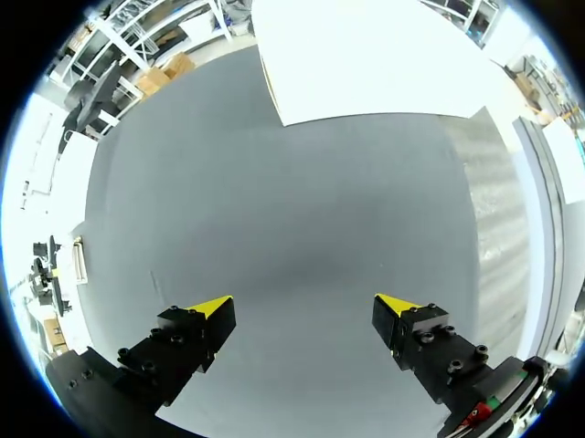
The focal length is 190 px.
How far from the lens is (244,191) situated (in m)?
0.26

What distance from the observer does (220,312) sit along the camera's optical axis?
9.2cm

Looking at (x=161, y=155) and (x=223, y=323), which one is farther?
(x=161, y=155)

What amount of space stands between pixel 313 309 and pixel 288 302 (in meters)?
0.03

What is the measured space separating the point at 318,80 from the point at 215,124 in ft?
0.64

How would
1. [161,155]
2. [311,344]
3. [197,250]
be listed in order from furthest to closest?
1. [161,155]
2. [197,250]
3. [311,344]

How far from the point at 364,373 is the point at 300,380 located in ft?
0.31

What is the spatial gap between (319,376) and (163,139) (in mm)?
515

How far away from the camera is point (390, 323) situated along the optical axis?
0.08 m

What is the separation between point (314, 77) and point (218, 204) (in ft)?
0.71

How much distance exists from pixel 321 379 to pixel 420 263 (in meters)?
0.22

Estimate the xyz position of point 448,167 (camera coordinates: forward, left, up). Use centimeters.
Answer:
(23.2, -22.8, 9.3)

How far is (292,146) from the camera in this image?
258mm

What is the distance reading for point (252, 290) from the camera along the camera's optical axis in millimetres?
242

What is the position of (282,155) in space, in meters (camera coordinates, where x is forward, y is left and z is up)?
(0.258, 0.029, 0.100)

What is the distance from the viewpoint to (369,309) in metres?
0.22

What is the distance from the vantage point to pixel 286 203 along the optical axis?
0.819 feet

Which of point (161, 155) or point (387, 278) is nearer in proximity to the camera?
point (387, 278)

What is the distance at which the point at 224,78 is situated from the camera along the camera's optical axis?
0.965 feet

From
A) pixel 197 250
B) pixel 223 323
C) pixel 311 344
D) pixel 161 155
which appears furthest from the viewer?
pixel 161 155

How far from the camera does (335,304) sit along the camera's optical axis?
0.23 m

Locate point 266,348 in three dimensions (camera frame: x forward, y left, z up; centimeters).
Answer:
(23.0, 5.2, -17.2)

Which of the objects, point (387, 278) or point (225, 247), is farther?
point (225, 247)
